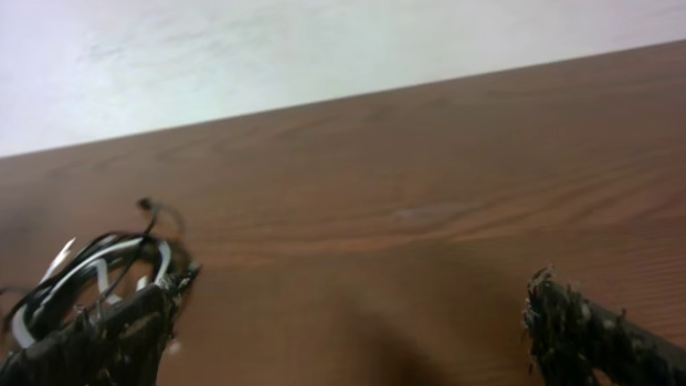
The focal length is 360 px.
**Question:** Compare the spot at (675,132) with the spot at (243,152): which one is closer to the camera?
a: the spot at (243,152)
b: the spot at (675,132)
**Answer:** b

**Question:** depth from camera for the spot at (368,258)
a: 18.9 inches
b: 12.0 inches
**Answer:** b

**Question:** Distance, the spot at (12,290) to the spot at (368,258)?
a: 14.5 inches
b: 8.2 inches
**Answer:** a

